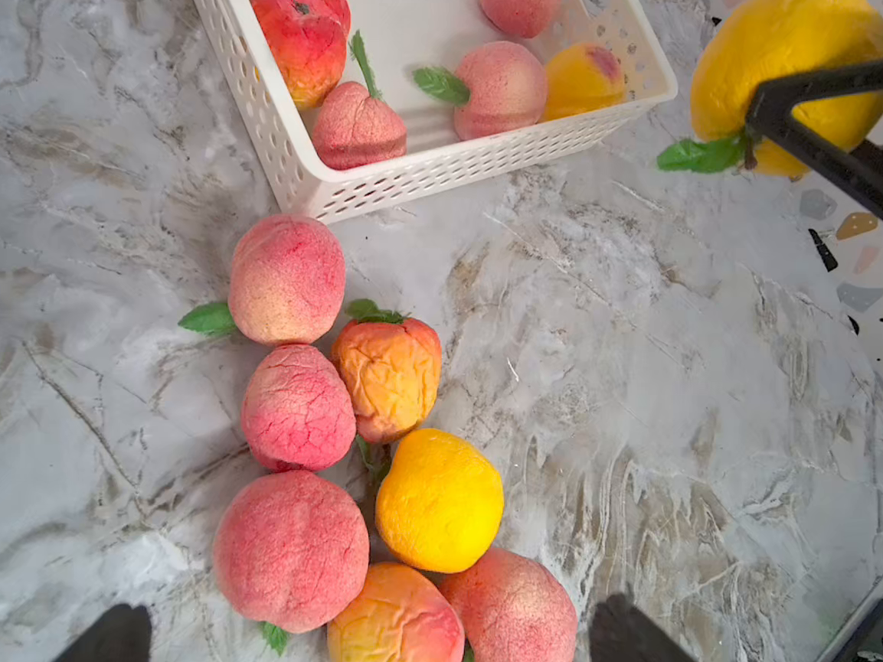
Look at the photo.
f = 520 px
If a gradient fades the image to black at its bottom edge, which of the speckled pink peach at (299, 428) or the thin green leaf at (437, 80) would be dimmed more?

The speckled pink peach

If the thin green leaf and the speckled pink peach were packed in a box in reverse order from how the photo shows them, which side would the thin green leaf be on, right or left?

Left

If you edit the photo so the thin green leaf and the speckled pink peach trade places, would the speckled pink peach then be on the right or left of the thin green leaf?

Right

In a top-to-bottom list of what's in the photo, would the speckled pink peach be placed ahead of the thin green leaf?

No

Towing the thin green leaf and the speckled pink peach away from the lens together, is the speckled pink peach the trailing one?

Yes

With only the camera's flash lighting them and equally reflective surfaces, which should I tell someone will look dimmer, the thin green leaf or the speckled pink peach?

The thin green leaf

